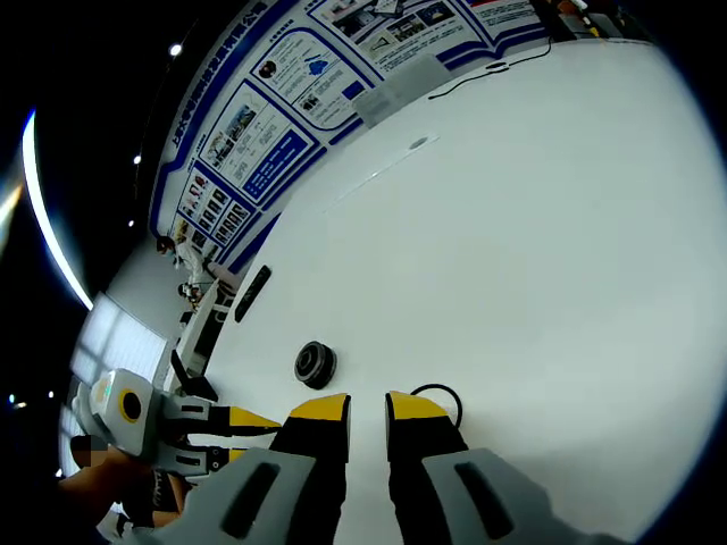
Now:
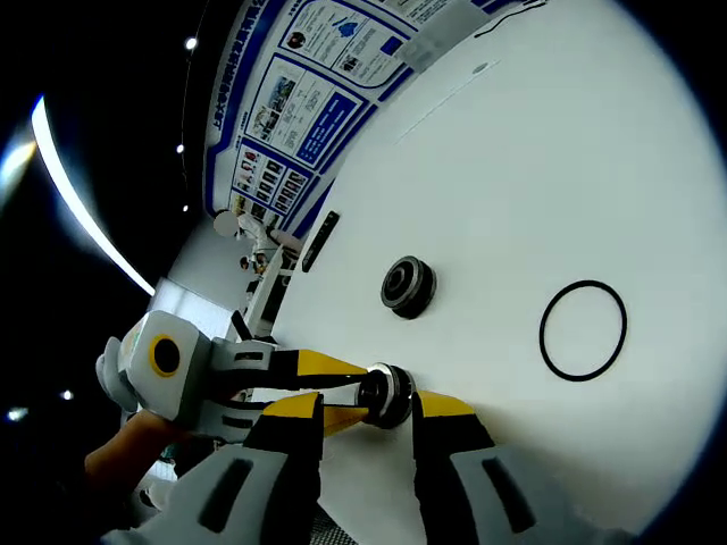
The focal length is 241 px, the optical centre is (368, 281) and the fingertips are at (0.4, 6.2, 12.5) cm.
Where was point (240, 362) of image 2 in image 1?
[185, 413]
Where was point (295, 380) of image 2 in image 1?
[228, 429]
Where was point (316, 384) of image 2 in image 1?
[243, 432]
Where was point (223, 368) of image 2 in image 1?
[172, 417]
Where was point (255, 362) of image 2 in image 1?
[197, 414]
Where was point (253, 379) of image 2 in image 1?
[196, 427]
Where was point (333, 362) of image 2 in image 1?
[255, 417]
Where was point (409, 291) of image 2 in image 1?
[313, 371]
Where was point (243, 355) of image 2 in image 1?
[188, 408]
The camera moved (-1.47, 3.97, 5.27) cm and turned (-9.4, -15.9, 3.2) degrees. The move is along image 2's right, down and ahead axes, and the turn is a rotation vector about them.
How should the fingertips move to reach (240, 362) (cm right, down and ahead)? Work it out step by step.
In image 1: (185, 413)
Lens distortion: too large to triangulate
Depth by eye: about 15.5 cm
Right of the camera: about -9.6 cm
Down from the camera: about 6.1 cm
From the fingertips = (right, down, depth) - fingertips = (-9.6, 6.1, 15.5) - (0.4, 6.2, 12.5) = (-10.0, -0.1, 3.0) cm
Would the fingertips close on that exact spot? no
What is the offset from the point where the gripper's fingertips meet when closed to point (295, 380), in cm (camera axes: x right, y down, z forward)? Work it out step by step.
In image 1: (228, 429)
Lens distortion: too large to triangulate
Depth by eye: about 14.5 cm
Right of the camera: about -4.8 cm
Down from the camera: about 6.6 cm
From the fingertips = (right, down, depth) - fingertips = (-4.8, 6.6, 14.5) - (0.4, 6.2, 12.5) = (-5.2, 0.4, 2.0) cm
Would the fingertips close on that exact spot? no
